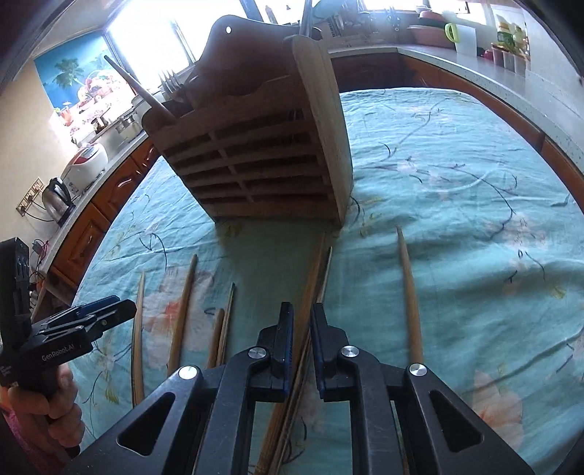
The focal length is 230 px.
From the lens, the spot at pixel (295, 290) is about 15.1 cm away.
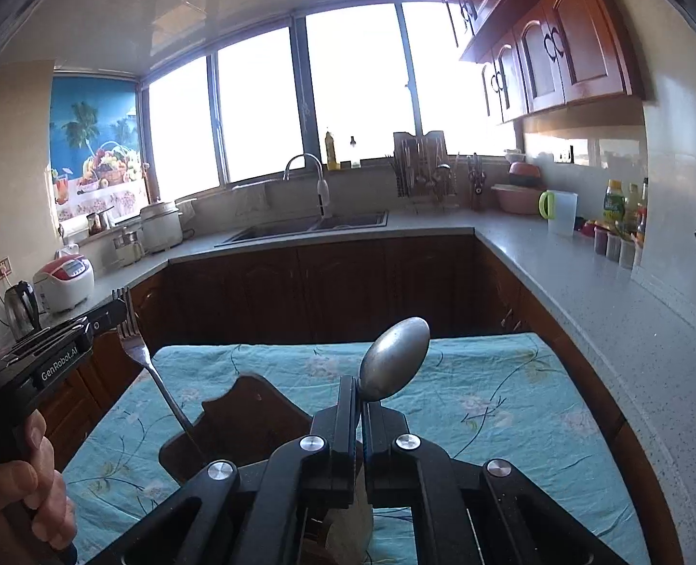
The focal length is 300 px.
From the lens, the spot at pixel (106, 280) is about 116.0 cm away.
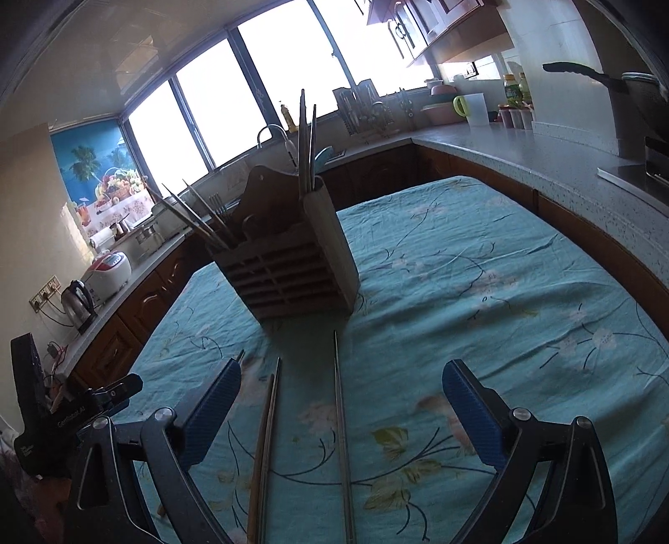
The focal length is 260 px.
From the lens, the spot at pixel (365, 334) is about 25.5 cm away.
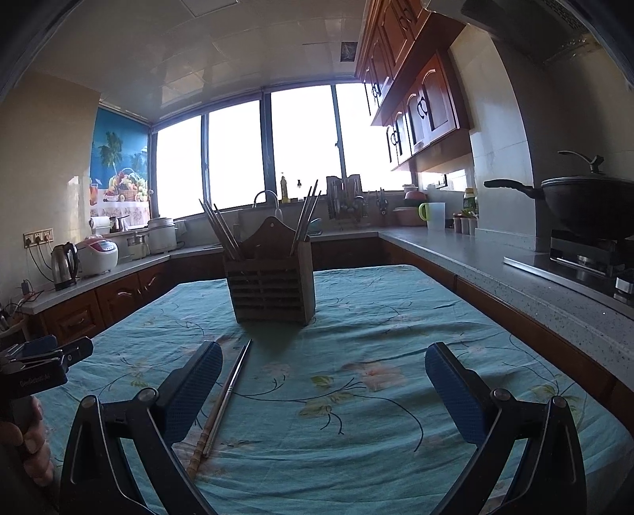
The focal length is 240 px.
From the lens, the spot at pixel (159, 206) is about 212.4 cm away.
